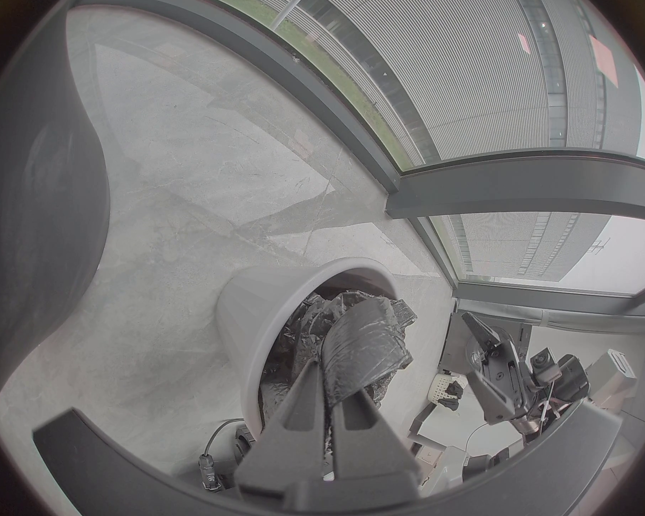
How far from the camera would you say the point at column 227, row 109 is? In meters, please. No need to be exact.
0.27 meters
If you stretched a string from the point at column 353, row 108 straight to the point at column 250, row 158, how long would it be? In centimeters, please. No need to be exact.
34 centimeters
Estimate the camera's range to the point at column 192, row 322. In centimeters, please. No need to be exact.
26 centimeters
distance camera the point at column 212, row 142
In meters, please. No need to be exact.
0.26 meters
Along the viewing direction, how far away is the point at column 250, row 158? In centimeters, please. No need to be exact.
31 centimeters
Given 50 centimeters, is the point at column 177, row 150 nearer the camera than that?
Yes
